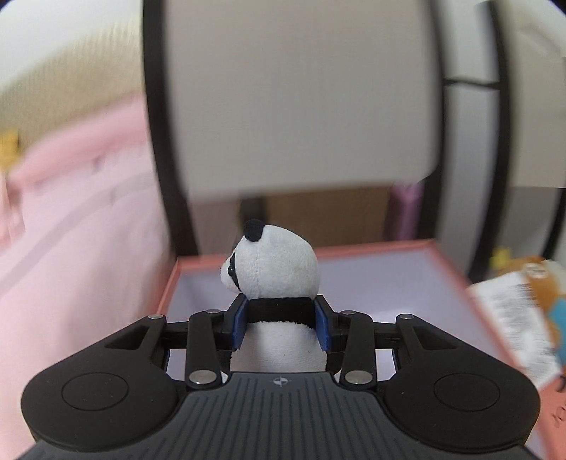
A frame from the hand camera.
Say the depth of point <183, 90>. Give it in mm. Leave out the unit.
=> 211
If I'm looking through this camera, how far away is point <410, 74>? Give it in mm. Leave out the unit.
=> 219
How much larger is the depth of point <85, 112> than that of point <303, 83>? Give it in mm. Leave out the unit.
=> 521
Quick one: how much further out is point <205, 122> than point <240, 280>? Give it in mm. Leave out the unit.
=> 90
